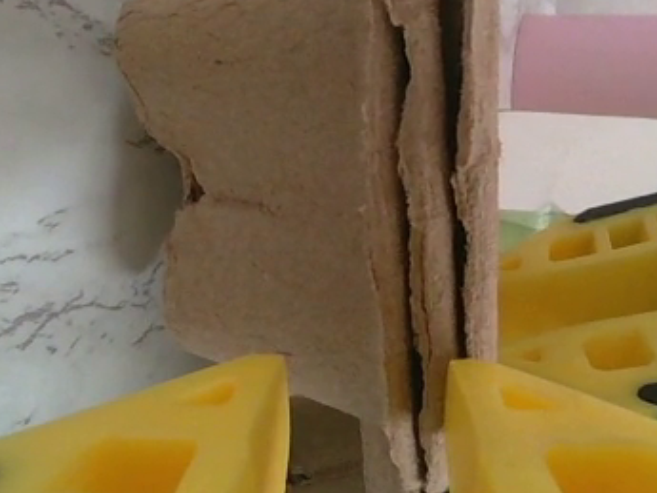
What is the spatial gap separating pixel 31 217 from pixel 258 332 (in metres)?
0.039

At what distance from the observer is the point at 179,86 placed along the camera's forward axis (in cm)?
11.5

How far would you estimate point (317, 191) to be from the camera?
4.03 inches

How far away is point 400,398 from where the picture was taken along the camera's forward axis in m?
0.095

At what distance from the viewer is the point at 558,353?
0.128 meters

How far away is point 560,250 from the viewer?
0.548 feet

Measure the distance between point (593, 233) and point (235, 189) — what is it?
0.087m

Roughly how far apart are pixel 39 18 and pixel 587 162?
0.806ft

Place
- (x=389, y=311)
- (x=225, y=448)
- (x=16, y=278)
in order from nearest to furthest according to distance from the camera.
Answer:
1. (x=225, y=448)
2. (x=389, y=311)
3. (x=16, y=278)

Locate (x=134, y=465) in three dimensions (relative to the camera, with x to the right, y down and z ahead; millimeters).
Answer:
(-18, 21, 74)

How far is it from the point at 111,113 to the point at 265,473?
7.1 centimetres

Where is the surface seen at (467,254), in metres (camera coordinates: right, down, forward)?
(0.017, 0.001, 0.089)

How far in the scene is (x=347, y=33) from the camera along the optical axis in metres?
0.088

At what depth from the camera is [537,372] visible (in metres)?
0.125

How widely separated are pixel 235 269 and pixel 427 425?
0.138 feet

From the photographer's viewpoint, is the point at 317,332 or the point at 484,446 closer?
the point at 484,446

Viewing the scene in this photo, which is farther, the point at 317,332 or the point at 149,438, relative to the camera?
the point at 317,332

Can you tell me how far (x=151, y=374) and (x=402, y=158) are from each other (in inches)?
3.25

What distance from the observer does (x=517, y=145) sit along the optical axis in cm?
32.8

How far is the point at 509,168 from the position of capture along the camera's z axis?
31.0cm

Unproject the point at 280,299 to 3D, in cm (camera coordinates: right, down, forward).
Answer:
(-0.7, 0.8, 11.5)

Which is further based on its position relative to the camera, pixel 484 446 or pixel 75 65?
pixel 75 65

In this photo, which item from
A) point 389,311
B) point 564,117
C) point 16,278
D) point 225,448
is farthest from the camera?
point 564,117
